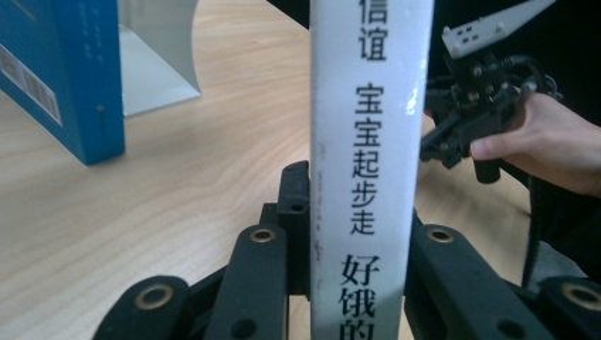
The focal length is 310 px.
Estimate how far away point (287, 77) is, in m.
0.394
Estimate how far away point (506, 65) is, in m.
0.251
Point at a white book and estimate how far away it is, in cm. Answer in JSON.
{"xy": [370, 33], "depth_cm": 5.1}
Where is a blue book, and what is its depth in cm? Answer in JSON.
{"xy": [58, 33], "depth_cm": 14.6}
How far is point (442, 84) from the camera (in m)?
0.315
